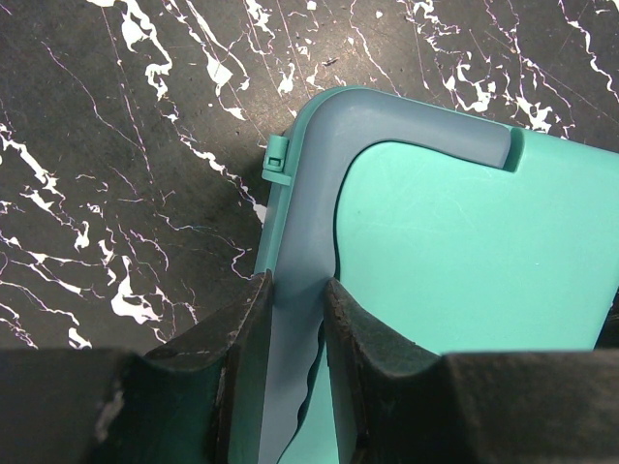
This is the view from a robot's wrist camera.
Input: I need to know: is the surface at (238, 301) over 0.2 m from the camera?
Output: no
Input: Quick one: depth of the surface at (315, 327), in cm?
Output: approx. 14.9 cm
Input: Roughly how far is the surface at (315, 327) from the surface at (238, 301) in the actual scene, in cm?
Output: approx. 4.6 cm
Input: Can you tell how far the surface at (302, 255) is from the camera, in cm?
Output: approx. 14.1 cm
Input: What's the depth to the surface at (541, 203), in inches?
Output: approx. 6.0 in
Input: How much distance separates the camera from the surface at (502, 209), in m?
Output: approx. 0.151 m
